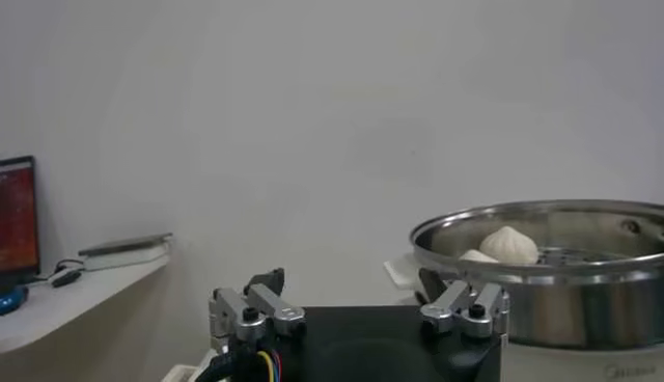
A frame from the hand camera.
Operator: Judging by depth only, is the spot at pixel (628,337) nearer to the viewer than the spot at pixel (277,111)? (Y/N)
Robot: Y
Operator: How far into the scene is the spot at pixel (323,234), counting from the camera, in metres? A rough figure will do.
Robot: 0.70 meters
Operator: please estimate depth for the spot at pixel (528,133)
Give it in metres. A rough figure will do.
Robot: 0.68 meters
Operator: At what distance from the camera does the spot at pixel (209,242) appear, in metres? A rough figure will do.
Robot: 0.71 meters
